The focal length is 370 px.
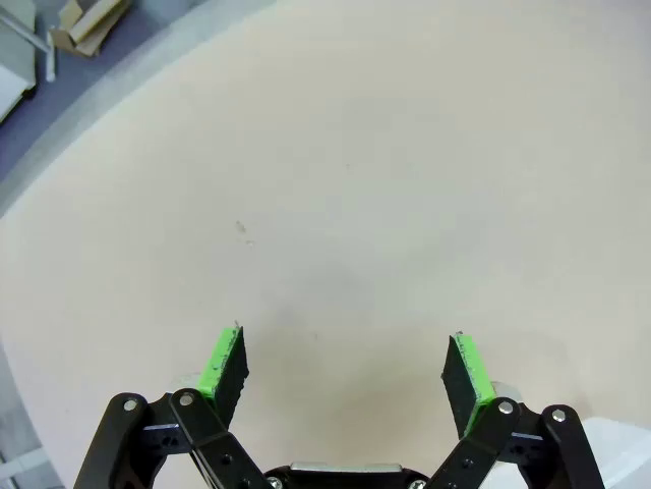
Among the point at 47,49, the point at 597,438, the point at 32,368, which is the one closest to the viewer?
the point at 597,438

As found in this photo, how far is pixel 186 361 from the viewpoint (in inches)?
9.95

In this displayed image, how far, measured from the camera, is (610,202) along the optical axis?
22.0cm

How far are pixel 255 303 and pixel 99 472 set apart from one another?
18.7 centimetres

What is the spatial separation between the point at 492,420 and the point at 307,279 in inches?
6.76

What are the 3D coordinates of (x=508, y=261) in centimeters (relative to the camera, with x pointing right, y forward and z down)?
(12.3, 22.8, 0.8)

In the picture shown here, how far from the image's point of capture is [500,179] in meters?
0.234

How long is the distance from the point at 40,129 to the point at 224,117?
5.859ft

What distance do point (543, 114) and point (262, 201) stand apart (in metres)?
0.223

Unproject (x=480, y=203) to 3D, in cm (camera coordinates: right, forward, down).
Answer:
(10.6, 23.5, -3.2)

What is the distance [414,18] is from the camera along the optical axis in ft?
0.840

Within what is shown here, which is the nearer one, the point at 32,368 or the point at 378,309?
the point at 378,309

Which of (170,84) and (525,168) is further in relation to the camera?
(170,84)

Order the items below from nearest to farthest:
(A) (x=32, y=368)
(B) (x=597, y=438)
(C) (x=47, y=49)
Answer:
(B) (x=597, y=438), (A) (x=32, y=368), (C) (x=47, y=49)

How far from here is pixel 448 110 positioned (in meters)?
0.244

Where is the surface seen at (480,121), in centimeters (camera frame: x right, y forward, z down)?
(11.2, 24.0, -9.3)

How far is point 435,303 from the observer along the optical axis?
232 mm

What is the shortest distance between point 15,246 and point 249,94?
0.982 feet

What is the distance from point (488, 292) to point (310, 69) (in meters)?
0.209

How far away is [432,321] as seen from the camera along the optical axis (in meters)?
0.231

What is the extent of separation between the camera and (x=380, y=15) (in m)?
0.260

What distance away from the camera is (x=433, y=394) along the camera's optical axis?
0.226m
